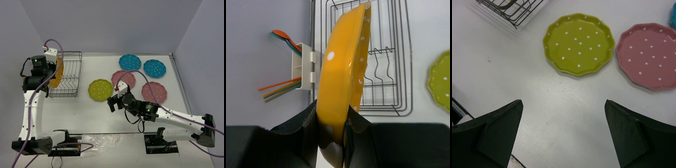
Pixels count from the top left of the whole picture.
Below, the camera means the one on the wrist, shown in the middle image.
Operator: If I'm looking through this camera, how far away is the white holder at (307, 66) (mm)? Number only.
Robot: 380
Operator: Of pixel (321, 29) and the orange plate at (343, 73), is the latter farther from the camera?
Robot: No
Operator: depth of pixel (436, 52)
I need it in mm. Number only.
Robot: 391
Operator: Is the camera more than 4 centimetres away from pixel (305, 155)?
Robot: Yes
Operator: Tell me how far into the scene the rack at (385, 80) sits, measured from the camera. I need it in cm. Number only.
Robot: 43.0
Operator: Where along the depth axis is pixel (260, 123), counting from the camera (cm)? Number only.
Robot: 32.9
